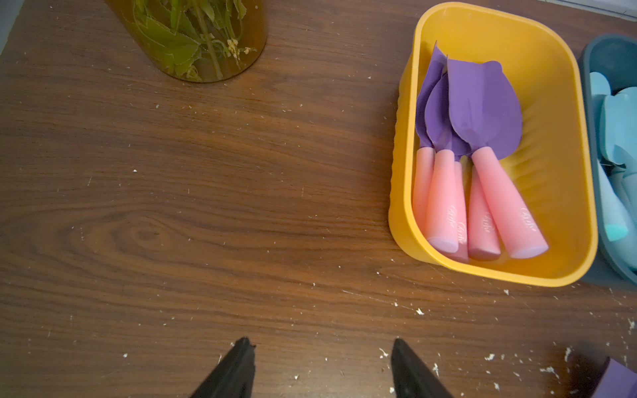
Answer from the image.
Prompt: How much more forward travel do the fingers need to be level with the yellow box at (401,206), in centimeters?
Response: Looks like 10.0 centimeters.

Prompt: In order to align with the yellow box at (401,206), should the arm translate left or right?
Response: Right.

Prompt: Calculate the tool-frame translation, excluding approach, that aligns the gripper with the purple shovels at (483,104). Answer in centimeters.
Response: Go 17.6 centimeters to the right and 7.4 centimeters up.

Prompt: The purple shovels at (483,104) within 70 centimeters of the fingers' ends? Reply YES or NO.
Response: YES

